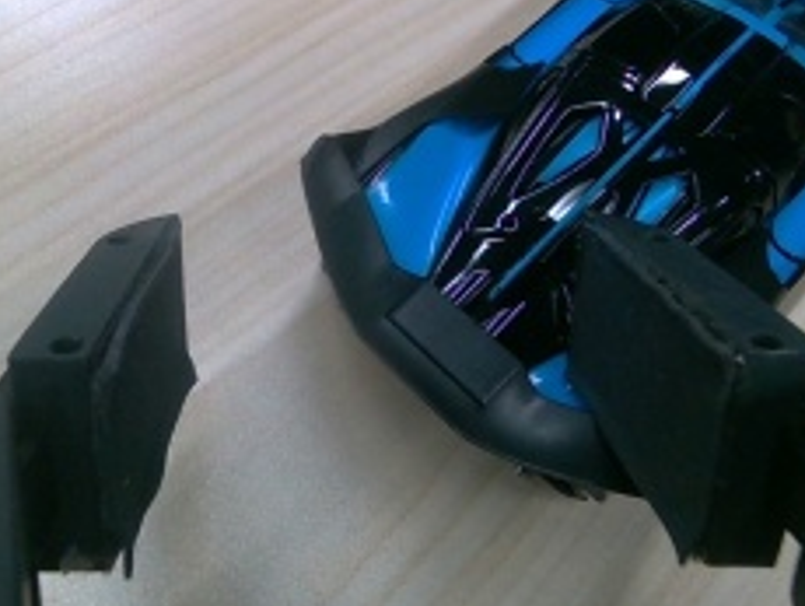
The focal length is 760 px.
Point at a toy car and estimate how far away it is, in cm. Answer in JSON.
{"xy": [719, 92], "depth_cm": 13.2}
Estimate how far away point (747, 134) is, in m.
0.13
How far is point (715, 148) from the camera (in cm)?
12.7
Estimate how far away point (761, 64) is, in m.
0.14
